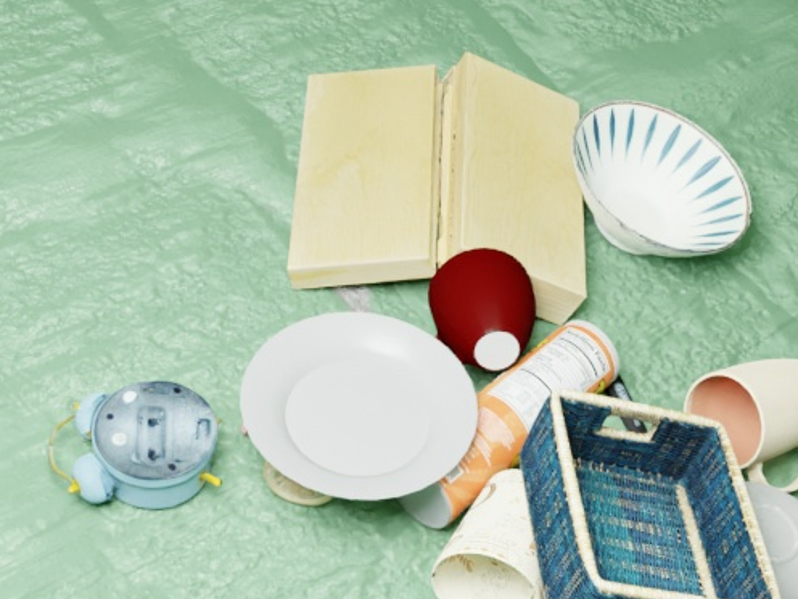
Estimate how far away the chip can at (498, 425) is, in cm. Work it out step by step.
Opposite edges: (405, 509), (606, 335)
Real span parallel to the image plane ≈ 20.8 cm
Span in the image = √((606 - 405)² + (509 - 335)²) = 266 px
Focal length ≈ 1480 px
Distance from the camera = focal length × real span / span in the image = 1480 × 20.8 / 266 = 115.7 cm
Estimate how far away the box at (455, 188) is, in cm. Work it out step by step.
Opposite edges: (293, 198), (583, 198)
Real span parallel to the image plane ≈ 25.5 cm
Span in the image = 583 - 293 = 290 px
Distance from the camera = focal length × real span / span in the image = 1480 × 25.5 / 290 = 130.1 cm
